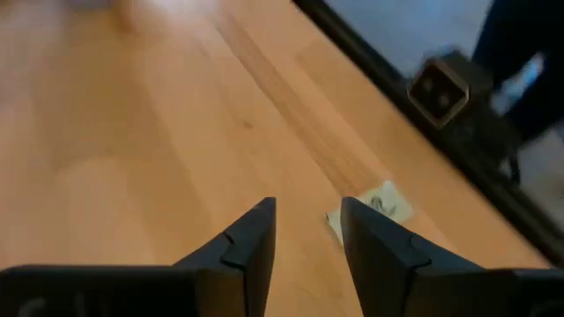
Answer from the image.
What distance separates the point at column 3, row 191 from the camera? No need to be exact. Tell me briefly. Approximately 0.23 m.
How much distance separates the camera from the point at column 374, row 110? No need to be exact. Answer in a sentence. The depth is 0.26 m.
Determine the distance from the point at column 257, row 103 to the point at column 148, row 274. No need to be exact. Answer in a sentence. I get 0.24 m.
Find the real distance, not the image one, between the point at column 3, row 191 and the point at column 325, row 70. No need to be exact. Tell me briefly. Estimated: 0.30 m.
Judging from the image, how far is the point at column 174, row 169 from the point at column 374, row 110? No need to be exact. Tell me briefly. Approximately 0.18 m.
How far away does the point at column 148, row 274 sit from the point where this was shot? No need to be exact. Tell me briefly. 0.04 m or so.
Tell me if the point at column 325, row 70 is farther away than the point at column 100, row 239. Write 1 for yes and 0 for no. 1
